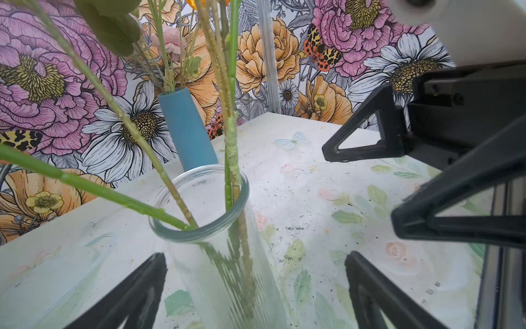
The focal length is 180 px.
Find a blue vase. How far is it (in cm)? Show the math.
Pixel: (185, 125)
Endpoints: (171, 135), (203, 123)
Apparent span = √((203 - 171)² + (135 - 123)²) = 34 px
Physical span ≈ 8.4 cm
Depth = focal length × physical span / apparent span = 180 × 8.4 / 34 = 44.5 cm
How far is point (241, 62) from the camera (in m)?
0.751
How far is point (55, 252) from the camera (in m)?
0.382
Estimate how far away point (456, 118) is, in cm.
12.7
